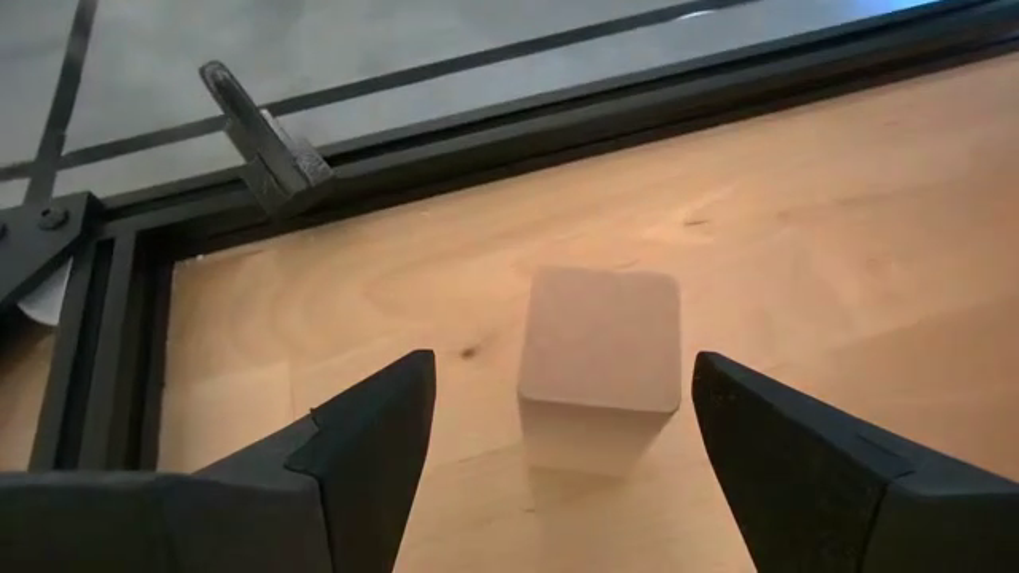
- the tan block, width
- Just about 1.2 in.
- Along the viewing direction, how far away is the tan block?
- It's 3.9 in away.
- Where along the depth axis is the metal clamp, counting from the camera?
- Close to 7.0 in.
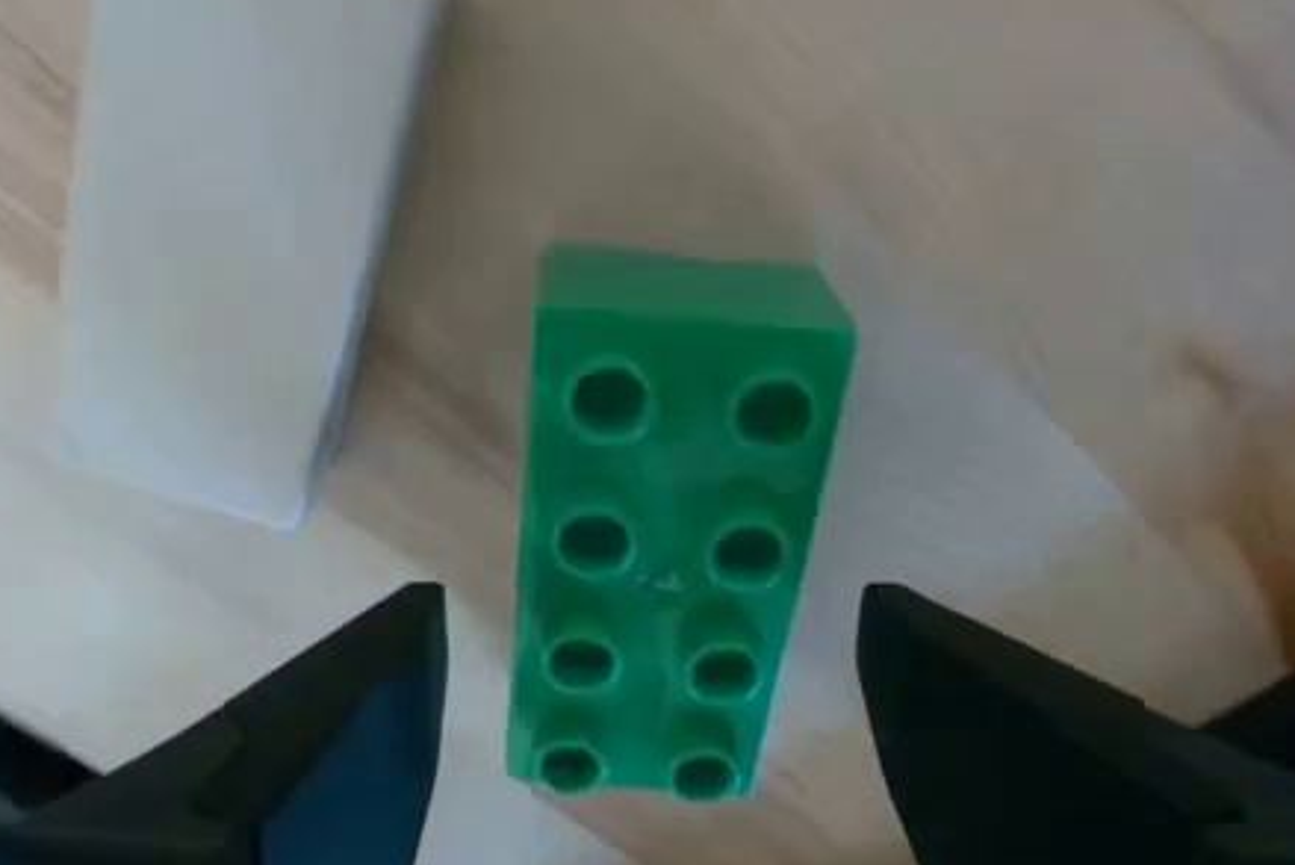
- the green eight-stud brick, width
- Just about 1.2 in.
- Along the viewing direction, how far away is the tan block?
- It's 3.7 in away.
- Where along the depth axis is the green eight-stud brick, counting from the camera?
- Close to 3.9 in.
